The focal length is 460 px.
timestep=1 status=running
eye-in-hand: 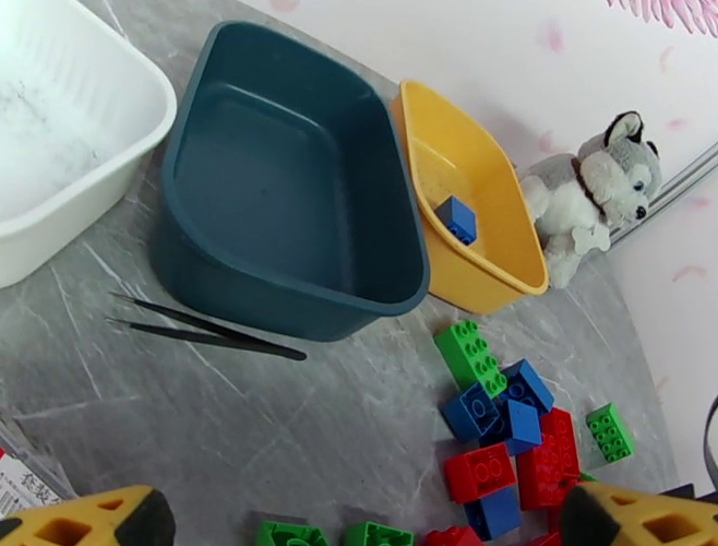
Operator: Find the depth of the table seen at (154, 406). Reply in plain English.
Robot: 19.6 cm from the camera.
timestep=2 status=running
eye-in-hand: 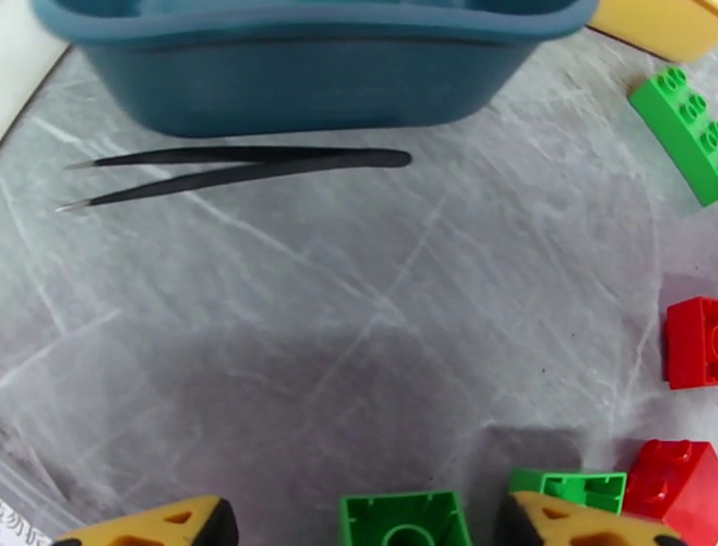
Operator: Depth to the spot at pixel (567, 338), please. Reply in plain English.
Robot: The depth is 13.9 cm.
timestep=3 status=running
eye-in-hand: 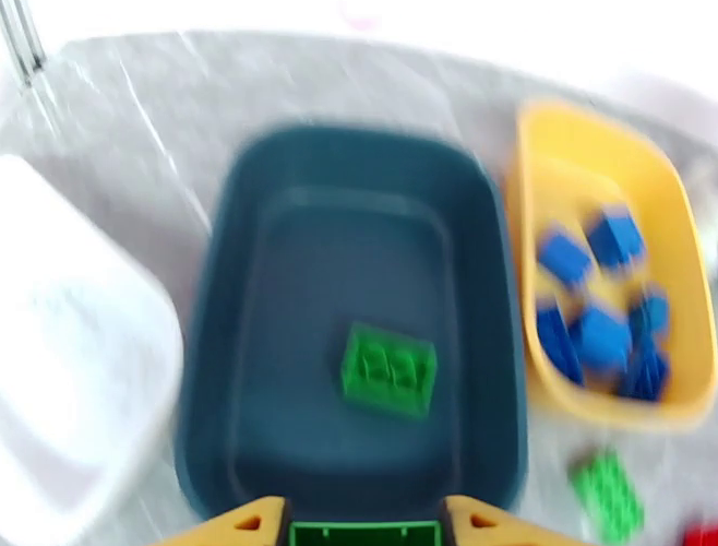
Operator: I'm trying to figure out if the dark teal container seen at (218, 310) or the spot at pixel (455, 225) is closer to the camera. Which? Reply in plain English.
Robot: The dark teal container seen at (218, 310) is closest.
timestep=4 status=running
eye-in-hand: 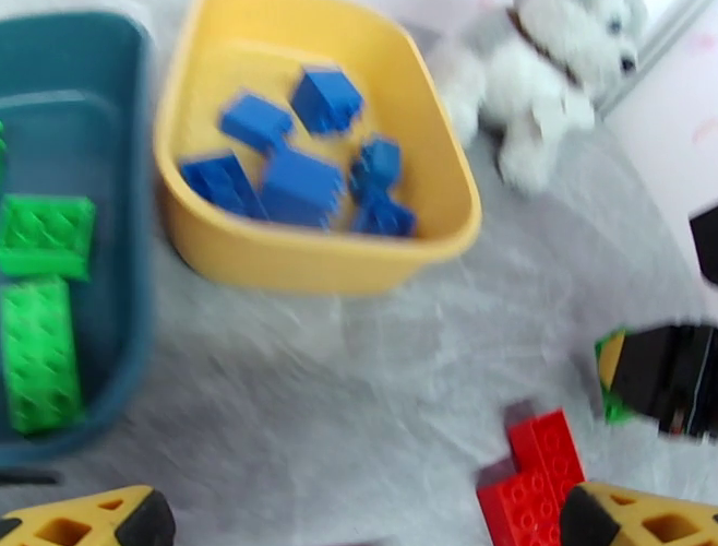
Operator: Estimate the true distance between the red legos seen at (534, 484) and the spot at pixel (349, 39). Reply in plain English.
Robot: Estimated: 34.0 cm.
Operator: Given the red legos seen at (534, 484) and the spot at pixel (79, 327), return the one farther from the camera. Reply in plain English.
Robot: It's the red legos seen at (534, 484).
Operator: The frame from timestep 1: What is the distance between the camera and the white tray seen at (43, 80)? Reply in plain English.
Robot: Approximately 23.7 cm.
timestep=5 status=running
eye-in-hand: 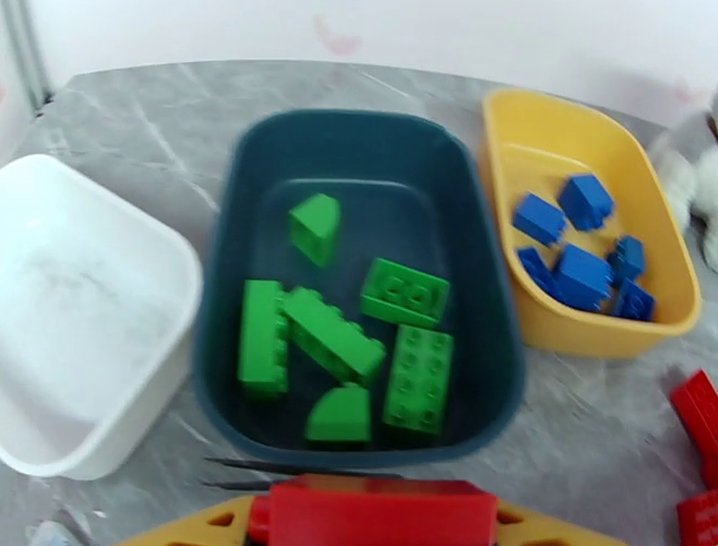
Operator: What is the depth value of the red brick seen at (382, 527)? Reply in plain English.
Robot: The camera is 6.7 cm from the red brick seen at (382, 527).
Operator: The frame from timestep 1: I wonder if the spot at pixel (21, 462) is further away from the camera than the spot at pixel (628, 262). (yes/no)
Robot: No.
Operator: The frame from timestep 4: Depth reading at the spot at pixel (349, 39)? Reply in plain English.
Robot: That's 33.7 cm.
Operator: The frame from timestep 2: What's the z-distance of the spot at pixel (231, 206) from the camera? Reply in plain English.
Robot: Roughly 13.4 cm from the viewpoint.
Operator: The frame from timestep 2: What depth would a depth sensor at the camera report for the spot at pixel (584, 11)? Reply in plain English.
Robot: Approximately 9.2 cm.
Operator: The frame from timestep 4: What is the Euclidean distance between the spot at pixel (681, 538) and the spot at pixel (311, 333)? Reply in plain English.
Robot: Somewhere around 19.5 cm.
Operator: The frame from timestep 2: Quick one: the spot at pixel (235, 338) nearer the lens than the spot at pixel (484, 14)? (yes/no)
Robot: No.
